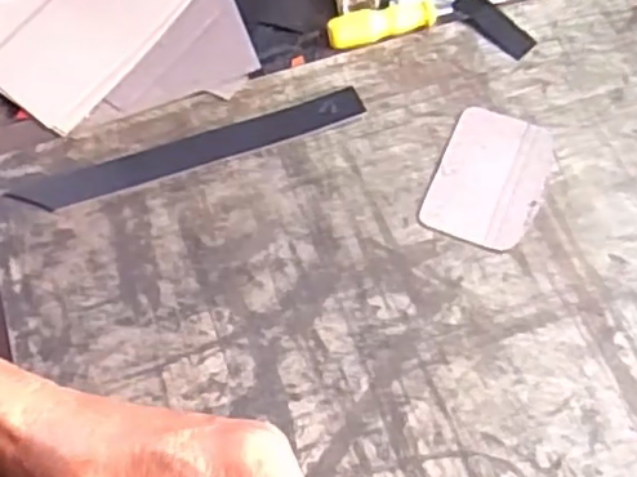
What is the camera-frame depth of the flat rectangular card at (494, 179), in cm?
63.0
